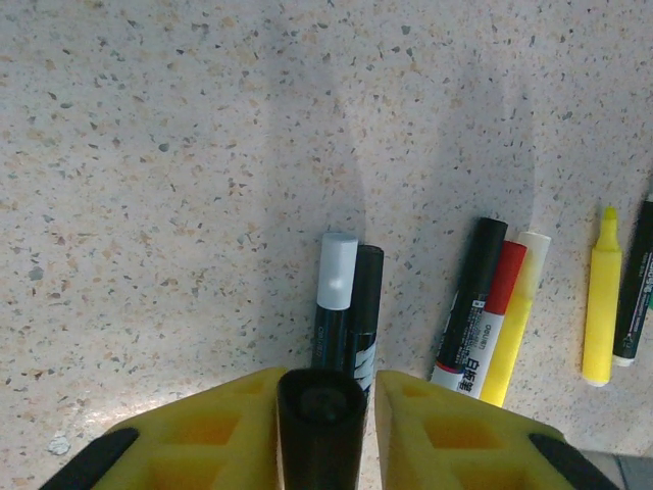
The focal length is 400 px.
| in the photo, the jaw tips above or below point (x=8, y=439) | above |
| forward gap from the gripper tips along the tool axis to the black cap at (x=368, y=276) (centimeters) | 8.2 |
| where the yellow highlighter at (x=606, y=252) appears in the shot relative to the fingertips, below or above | above |
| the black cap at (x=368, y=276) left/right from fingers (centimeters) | 1.6 to the right |
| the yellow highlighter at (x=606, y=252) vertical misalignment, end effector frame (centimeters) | 4.0 down |
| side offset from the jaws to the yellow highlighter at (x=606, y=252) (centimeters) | 16.6 to the right |
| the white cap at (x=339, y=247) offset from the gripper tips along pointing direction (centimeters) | 7.9 |
